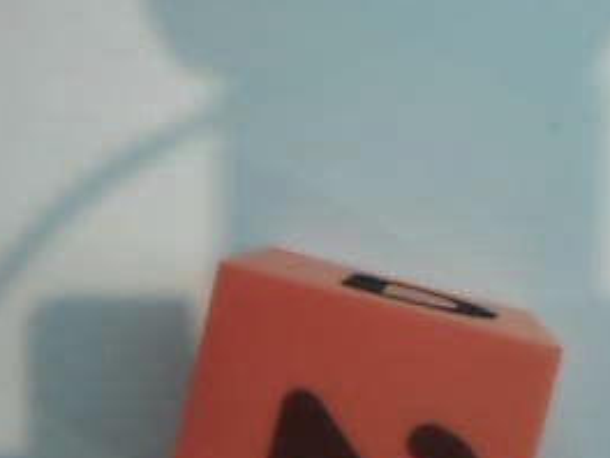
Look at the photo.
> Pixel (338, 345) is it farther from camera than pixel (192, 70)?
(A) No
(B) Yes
A
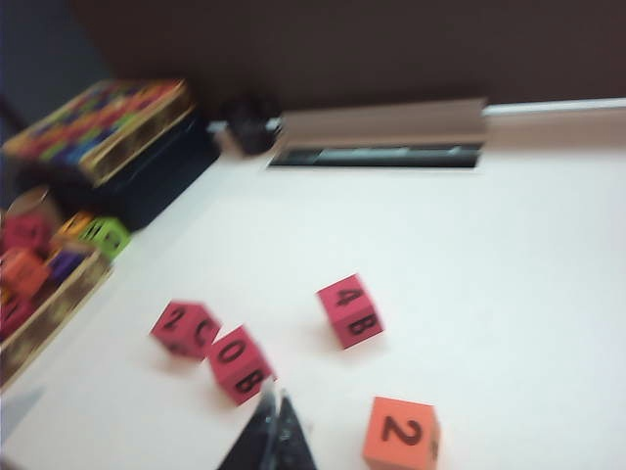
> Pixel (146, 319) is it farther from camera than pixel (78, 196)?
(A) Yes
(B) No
B
